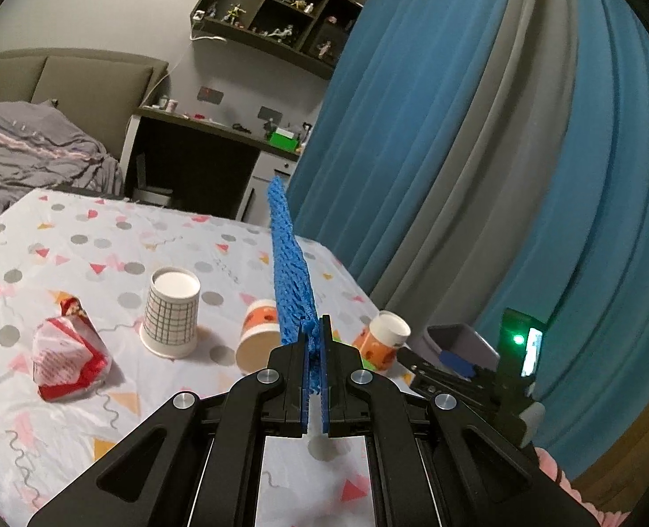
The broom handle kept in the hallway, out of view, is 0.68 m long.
**what depth is the surface at (292, 114) at**
Around 174.9 cm

**Guess how far the surface at (284, 426) is from the lens.**
Around 6.4 cm

**Which is closer: the surface at (152, 217), the worktop @ (111, 229)?**
The worktop @ (111, 229)

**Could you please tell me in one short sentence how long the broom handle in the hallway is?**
The broom handle is 0.68 m long.

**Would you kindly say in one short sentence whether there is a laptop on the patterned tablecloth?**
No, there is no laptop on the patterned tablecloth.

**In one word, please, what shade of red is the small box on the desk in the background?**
Green

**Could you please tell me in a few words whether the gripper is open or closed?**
Nearly closed, gripping something

